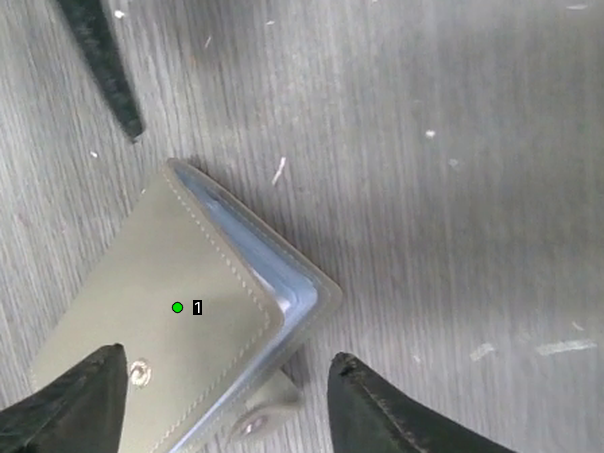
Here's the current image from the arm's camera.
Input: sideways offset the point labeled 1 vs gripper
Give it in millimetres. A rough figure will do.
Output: 15 to the left
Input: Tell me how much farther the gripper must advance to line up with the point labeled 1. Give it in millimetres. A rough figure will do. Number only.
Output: 31
